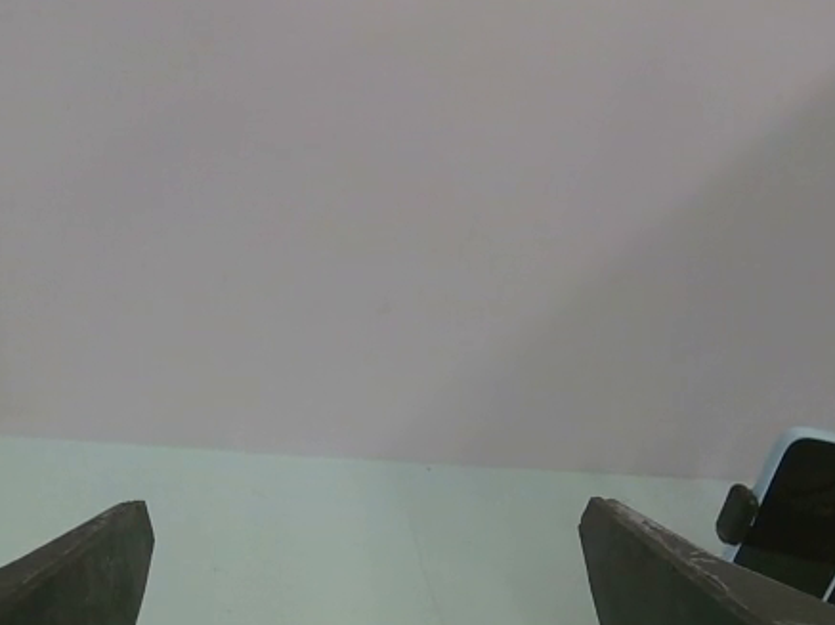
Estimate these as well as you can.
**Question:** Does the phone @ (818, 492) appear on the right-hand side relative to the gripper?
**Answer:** yes

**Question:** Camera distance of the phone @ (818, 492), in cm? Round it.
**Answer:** 47 cm

